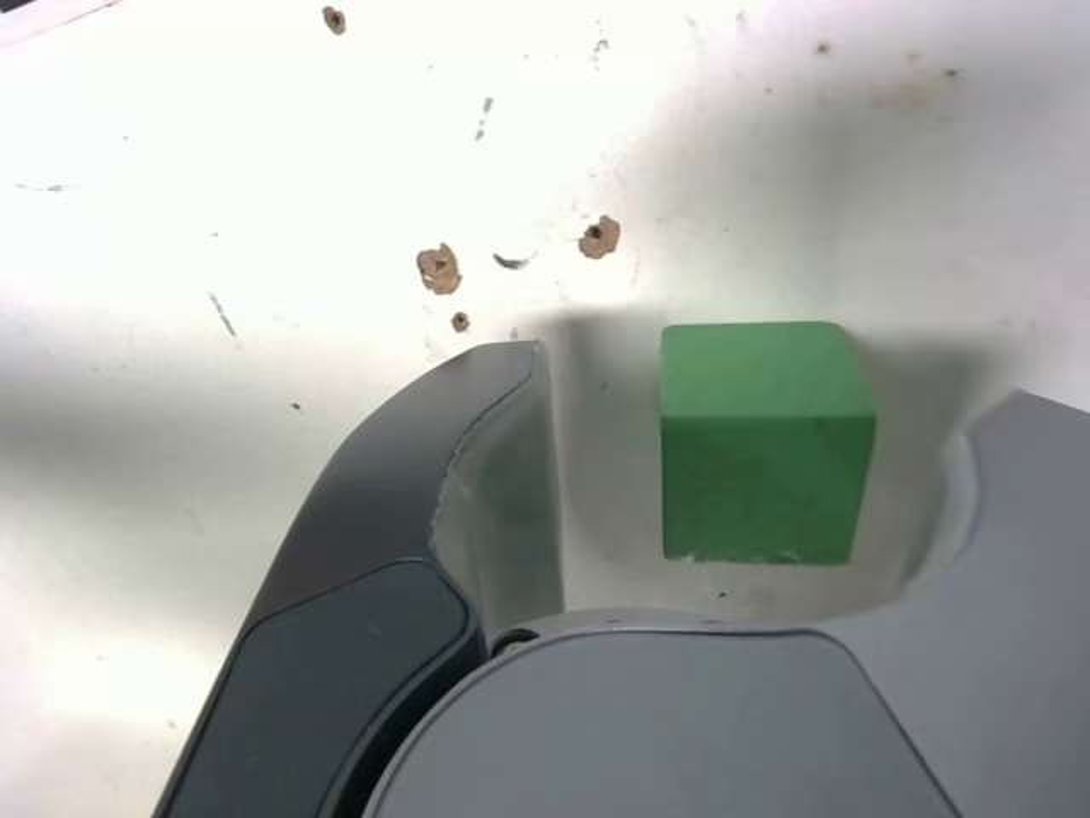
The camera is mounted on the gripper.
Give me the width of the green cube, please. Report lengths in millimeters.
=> Best guess: 39 mm.
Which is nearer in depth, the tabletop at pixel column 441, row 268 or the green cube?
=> That's the green cube.
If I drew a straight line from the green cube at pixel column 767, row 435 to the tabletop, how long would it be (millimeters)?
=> approx 86 mm
